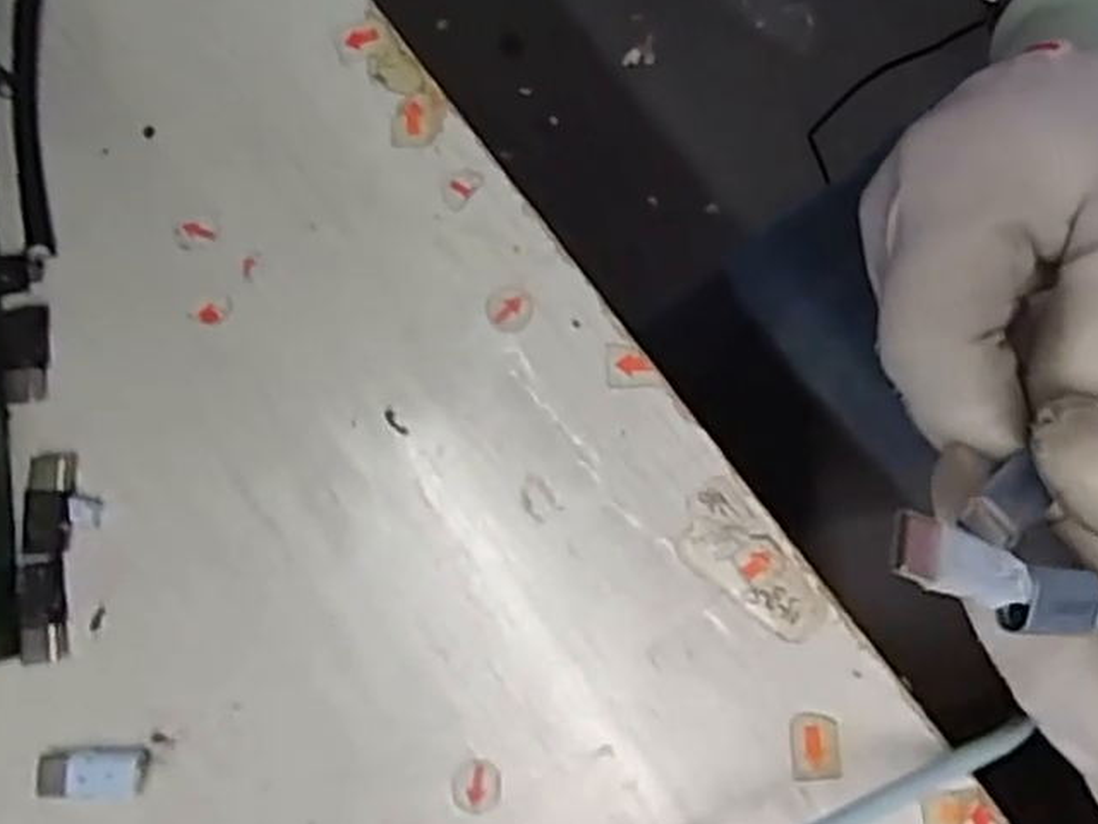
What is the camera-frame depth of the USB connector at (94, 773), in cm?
19.1
